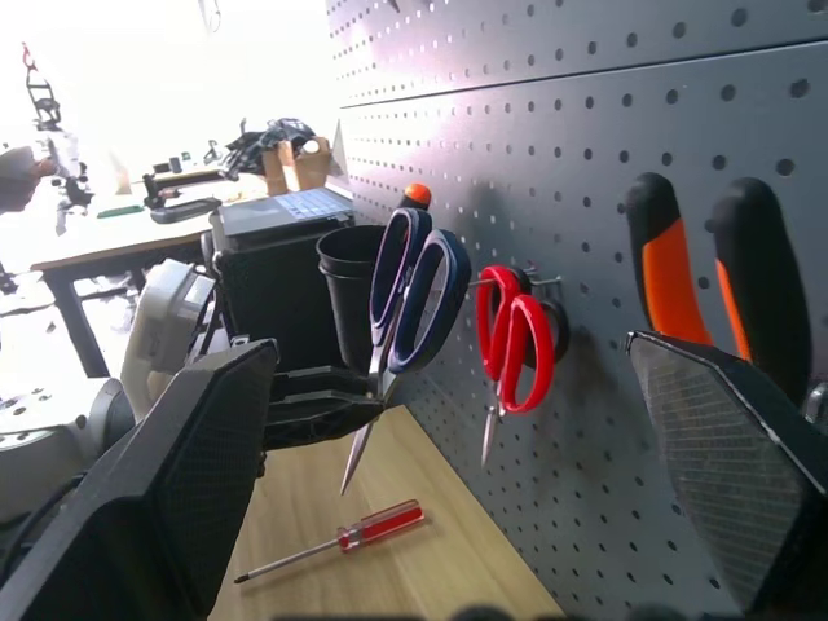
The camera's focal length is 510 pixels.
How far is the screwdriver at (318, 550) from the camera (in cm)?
45.9
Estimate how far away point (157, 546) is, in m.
0.062
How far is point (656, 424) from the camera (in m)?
0.097
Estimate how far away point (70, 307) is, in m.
1.208
